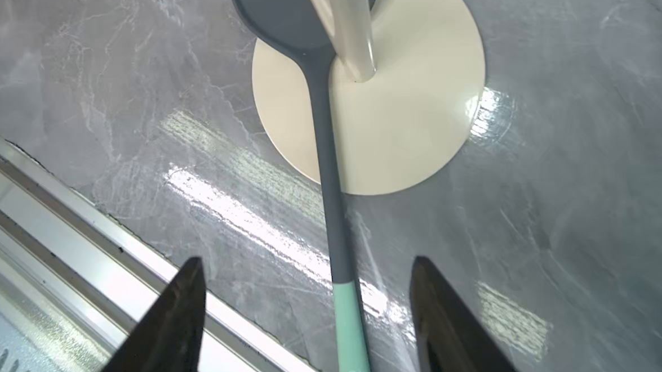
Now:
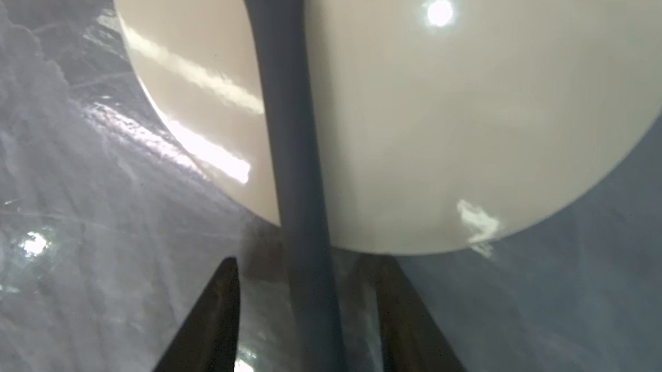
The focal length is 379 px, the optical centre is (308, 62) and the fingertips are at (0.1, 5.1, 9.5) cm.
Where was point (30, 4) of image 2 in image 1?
[220, 77]
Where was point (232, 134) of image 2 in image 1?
[305, 158]
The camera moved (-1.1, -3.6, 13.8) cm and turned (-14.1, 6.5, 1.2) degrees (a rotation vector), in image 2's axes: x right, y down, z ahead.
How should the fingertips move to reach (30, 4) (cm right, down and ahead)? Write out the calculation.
Same point in image 1: (220, 77)
Lens distortion: small
Without the rotation = (220, 77) rotated by (14.1, -6.5, -1.2) degrees = (170, -16)
Disparity in x = 170 - 30 = 140 px
Pixels from centre = 170 - 308 = -138 px
Depth = (focal length * move right - pixels from centre * move ahead) / disparity = (379 * (-1.1) - (-138) * 13.8) / 140 = (-416.9 - (-1904.4)) / 140 = 1487.5 / 140 = 10.6 cm
Right of the camera = (x - centre x) * depth / focal length = (30 - 308) * 10.6 / 379 = -7.8 cm
Down from the camera = (y - centre y) * depth / focal length = (4 - 62) * 10.6 / 379 = -1.6 cm
From the fingertips = (right, down, depth) - fingertips = (-7.8, -1.6, 10.6) - (0.1, 5.1, 9.5) = (-7.9, -6.7, 1.1) cm
Between the fingers? no
